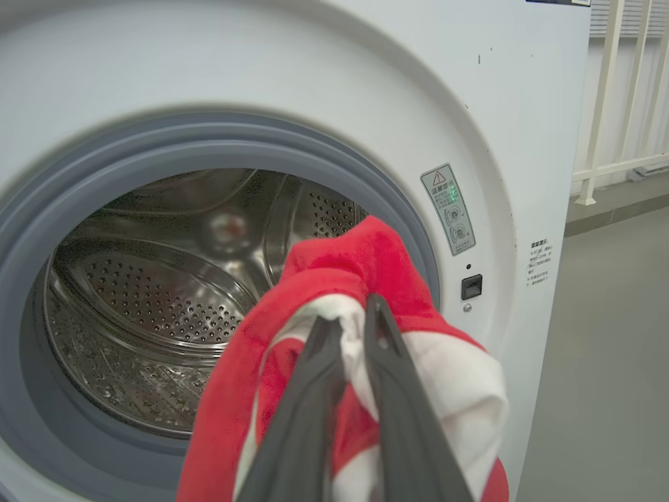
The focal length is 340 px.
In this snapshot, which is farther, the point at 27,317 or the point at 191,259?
the point at 191,259

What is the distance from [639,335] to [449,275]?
820 mm

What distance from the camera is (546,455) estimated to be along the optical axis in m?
0.56

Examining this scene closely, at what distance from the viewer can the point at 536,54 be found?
0.687 ft

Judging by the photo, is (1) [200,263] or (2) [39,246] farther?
(1) [200,263]

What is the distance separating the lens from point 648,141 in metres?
1.22

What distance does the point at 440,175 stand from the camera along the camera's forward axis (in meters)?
0.24

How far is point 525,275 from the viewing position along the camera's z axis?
28.4cm

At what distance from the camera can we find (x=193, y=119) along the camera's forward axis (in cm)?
17.7

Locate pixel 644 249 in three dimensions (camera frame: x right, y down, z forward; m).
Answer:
(1.054, -0.004, 1.050)

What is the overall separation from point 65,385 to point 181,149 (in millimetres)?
216

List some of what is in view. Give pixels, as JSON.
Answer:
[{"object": "cloth", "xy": [365, 257]}]

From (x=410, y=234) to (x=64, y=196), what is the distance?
0.20 m

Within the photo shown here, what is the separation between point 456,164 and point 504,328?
0.548ft

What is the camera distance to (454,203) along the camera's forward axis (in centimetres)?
25.1

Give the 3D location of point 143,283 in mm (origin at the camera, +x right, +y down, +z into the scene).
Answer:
(-271, 46, 506)

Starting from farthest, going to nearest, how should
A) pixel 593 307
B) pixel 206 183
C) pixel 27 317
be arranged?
pixel 593 307 → pixel 206 183 → pixel 27 317

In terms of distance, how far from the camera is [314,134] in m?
0.20
